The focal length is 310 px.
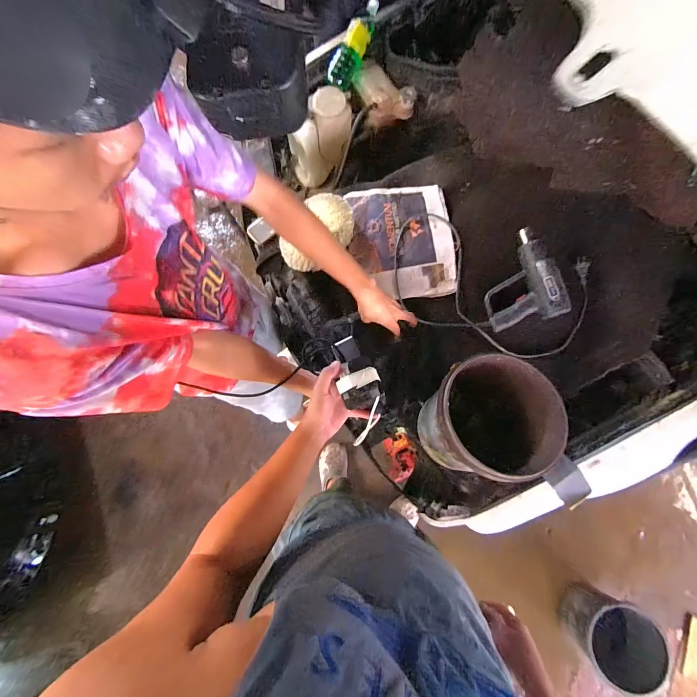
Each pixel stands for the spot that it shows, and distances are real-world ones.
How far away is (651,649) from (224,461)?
1.742 meters

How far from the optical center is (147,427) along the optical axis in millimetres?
1487

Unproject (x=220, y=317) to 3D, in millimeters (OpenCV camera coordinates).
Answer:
(-232, -56, 572)

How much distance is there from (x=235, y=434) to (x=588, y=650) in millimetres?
1545

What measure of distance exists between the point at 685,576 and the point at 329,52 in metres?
2.388

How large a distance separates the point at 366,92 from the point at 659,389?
3.934 ft

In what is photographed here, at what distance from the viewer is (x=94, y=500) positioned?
1383mm

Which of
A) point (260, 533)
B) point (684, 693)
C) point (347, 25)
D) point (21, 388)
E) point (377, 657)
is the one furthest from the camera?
point (684, 693)

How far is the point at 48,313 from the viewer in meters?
0.290

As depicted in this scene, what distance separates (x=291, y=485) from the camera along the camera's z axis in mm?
499

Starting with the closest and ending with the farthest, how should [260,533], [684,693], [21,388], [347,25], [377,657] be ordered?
[377,657] < [21,388] < [260,533] < [347,25] < [684,693]

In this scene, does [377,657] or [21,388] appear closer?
[377,657]

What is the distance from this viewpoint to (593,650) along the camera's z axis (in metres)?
1.049

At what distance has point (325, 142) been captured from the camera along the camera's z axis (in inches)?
44.17

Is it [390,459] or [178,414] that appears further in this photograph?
[178,414]

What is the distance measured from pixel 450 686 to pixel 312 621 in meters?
0.128

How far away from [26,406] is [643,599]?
2.033m

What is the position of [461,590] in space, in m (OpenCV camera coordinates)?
(0.136, 0.293, 0.381)

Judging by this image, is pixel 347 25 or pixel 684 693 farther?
pixel 684 693

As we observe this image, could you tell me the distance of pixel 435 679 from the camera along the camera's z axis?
10.29 inches

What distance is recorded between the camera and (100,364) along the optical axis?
13.07 inches

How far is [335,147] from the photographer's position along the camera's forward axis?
1.140 m

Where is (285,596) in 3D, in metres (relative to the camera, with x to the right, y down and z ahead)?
(-0.055, 0.216, 0.275)
